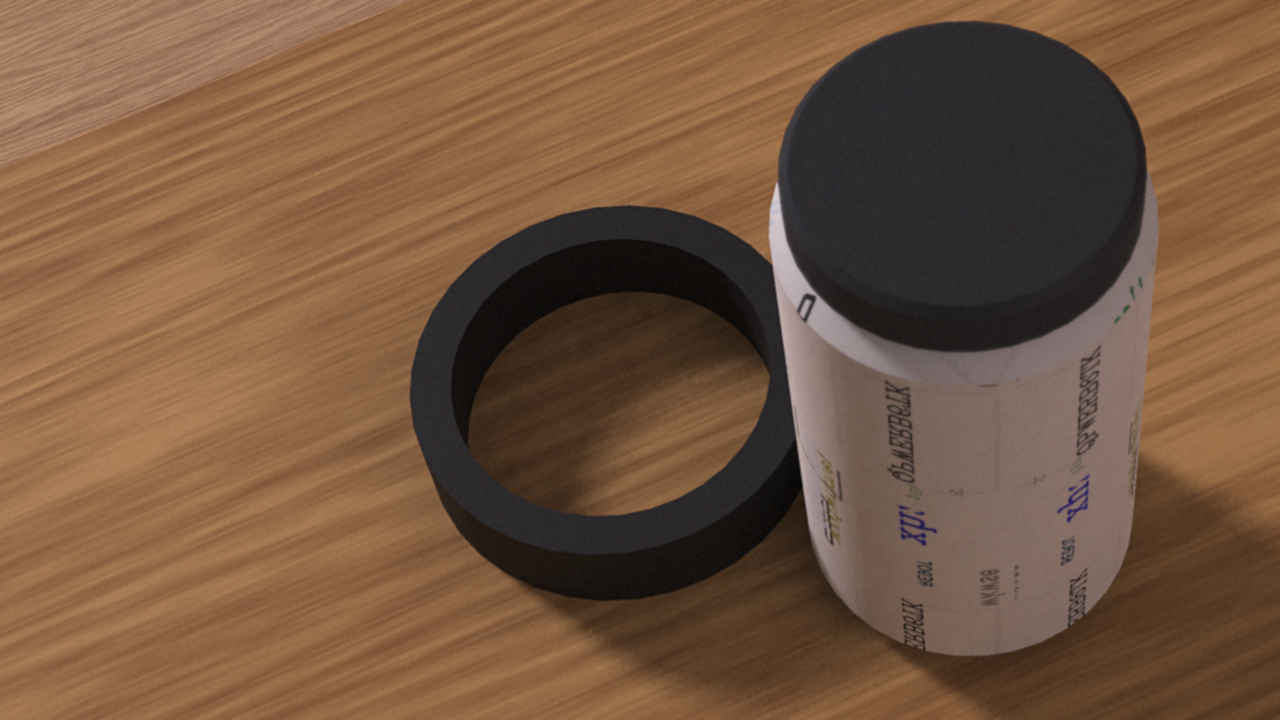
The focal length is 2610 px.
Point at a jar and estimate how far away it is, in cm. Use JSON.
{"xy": [966, 330], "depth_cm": 47.4}
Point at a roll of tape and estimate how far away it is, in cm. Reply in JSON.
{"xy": [549, 284], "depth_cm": 64.5}
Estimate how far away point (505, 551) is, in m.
0.605
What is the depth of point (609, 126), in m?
0.682
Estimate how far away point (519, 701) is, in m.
0.600
